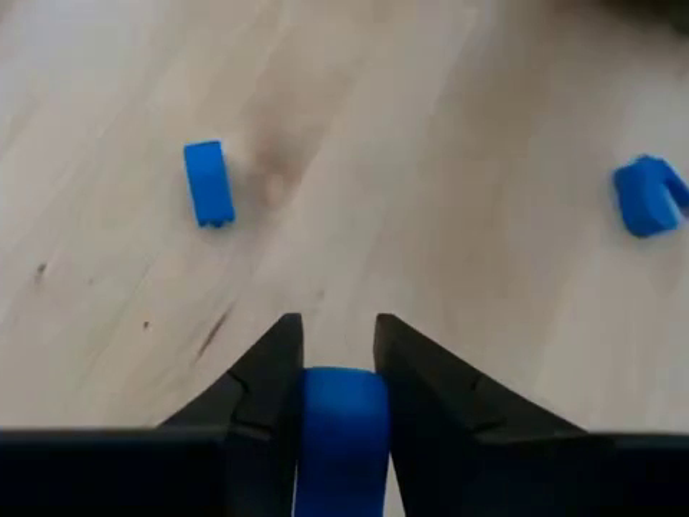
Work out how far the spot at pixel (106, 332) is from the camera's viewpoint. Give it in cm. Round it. 21 cm, roughly.
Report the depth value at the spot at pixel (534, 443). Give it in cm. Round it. Roughly 5 cm from the viewpoint.
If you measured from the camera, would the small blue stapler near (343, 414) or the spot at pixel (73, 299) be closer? the small blue stapler near (343, 414)
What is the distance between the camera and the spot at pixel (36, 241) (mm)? That's 211 mm.
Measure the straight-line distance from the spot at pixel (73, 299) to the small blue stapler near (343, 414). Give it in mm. That's roughly 179 mm.
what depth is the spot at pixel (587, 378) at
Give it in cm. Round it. It's roughly 23 cm from the lens.
